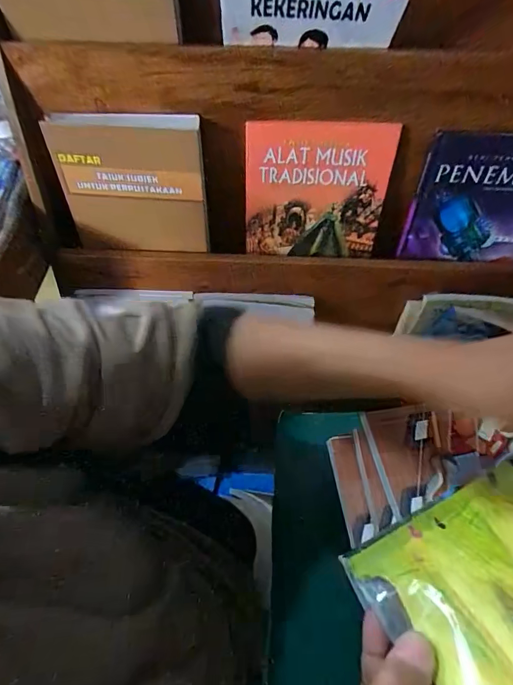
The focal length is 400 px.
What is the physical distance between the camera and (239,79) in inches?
19.26

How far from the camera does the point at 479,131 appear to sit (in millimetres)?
522

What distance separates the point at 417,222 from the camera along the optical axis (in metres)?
0.62

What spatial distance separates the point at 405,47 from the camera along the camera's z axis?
0.46 meters

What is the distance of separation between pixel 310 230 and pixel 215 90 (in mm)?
242

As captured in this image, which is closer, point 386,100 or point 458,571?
point 458,571

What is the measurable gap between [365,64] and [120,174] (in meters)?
0.35

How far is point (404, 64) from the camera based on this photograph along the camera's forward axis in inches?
18.62

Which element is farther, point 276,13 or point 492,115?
point 492,115

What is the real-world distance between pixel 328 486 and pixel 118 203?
1.609 feet

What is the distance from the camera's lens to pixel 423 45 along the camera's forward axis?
45.4 centimetres

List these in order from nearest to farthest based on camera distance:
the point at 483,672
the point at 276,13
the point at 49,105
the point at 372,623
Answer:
1. the point at 483,672
2. the point at 372,623
3. the point at 276,13
4. the point at 49,105

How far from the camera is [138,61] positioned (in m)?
0.47

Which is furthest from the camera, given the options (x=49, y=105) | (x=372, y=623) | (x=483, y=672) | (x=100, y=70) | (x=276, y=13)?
(x=49, y=105)

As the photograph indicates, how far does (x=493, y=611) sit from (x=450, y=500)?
55 millimetres

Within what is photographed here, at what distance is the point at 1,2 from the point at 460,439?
676mm

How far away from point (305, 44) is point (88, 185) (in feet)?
1.14

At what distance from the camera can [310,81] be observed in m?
0.50

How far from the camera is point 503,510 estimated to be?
212 millimetres

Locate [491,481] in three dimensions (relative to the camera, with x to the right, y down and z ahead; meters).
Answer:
(0.130, 0.076, 0.225)

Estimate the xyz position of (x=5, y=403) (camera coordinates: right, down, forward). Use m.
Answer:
(-0.126, 0.030, 0.198)

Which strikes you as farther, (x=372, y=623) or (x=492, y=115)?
(x=492, y=115)

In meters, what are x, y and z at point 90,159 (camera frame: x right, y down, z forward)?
(-0.234, -0.258, 0.542)
